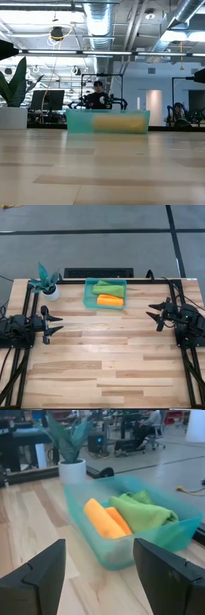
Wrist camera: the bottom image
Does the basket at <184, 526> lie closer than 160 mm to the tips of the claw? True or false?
False.
